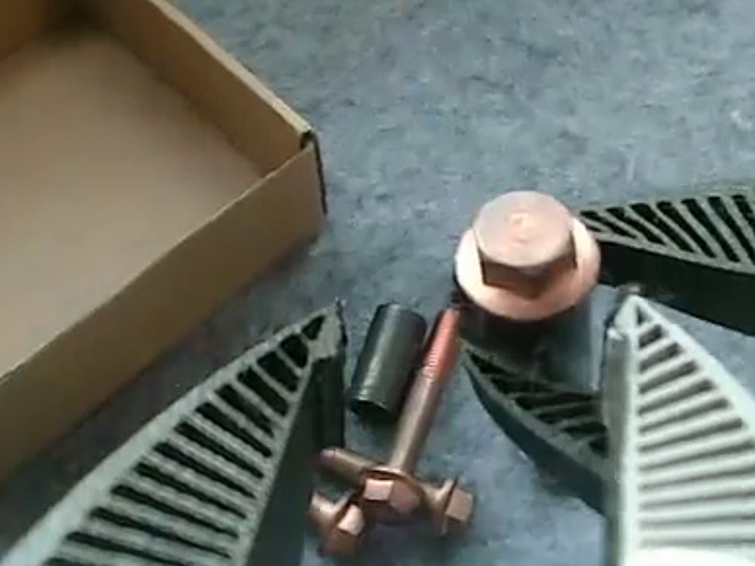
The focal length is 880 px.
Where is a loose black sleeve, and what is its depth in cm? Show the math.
Pixel: (395, 356)
Edge pixels: (365, 419), (407, 307)
Span in pixels = sqrt((407 - 365)**2 + (419 - 307)**2) = 120 px
True span ~ 3.7 cm
Depth = focal length * true span / span in pixels = 880 * 3.7 / 120 = 27.1 cm
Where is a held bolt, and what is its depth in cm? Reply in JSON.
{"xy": [525, 254], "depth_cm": 12.3}
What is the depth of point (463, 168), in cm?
33.1
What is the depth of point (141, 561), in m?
0.085
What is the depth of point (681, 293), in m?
0.141
